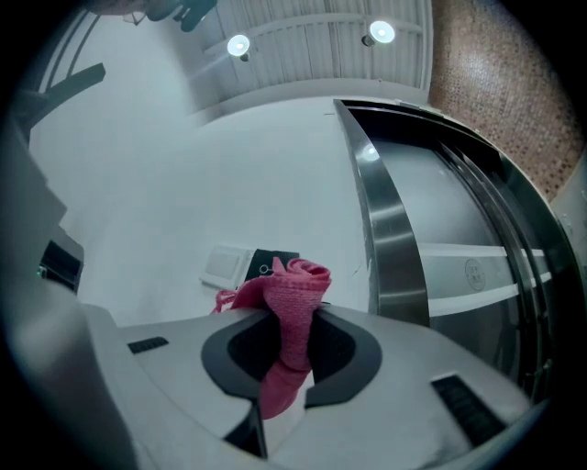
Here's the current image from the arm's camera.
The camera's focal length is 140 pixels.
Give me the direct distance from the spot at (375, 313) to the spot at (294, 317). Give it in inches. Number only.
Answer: 4.6
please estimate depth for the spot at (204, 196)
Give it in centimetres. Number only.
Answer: 39.6
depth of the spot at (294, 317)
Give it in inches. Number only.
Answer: 3.2
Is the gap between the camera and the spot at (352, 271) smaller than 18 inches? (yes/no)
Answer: Yes.
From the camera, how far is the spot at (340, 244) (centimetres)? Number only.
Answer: 23.3
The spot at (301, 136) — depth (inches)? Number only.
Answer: 22.3
